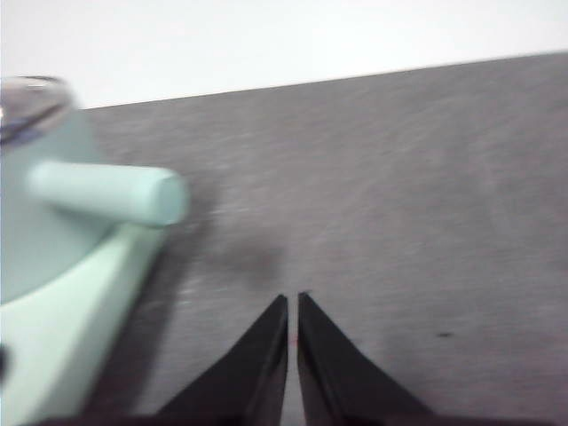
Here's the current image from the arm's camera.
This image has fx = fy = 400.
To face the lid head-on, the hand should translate 14.1 cm left and 4.2 cm up.
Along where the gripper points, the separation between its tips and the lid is 12.0 cm.
